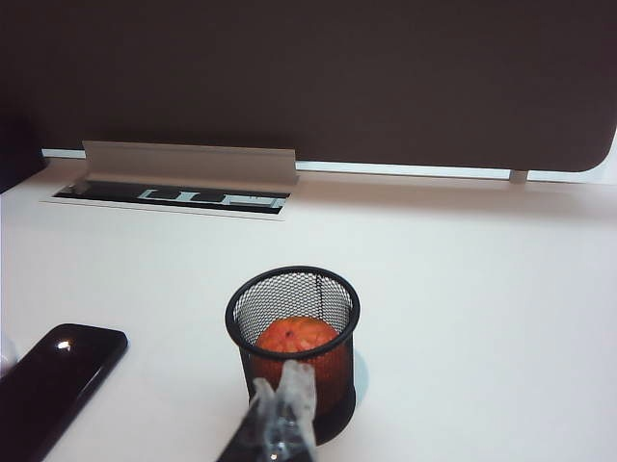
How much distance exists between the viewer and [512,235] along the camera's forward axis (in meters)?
0.523

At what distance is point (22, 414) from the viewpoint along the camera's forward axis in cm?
33.6

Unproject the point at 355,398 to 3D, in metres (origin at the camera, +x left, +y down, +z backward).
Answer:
(-0.032, 0.132, -0.342)

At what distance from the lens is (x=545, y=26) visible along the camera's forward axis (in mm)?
515

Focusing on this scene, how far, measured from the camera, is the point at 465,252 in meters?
0.500

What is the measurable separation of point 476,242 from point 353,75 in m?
0.276

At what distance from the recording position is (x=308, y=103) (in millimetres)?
635

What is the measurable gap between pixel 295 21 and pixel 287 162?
19.0cm

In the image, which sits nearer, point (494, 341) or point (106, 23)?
point (494, 341)

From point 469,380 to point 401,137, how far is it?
378mm

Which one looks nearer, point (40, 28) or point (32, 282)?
point (32, 282)

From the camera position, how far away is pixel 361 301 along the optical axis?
44.0 cm

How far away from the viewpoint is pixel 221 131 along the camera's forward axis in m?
0.696

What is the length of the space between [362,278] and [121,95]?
0.503 m

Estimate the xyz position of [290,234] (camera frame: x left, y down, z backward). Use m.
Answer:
(0.030, 0.006, -0.554)

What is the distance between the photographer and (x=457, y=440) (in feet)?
1.018

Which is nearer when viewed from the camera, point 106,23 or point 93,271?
point 93,271

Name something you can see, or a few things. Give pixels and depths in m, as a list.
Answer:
- phone (54, 385): 0.359 m
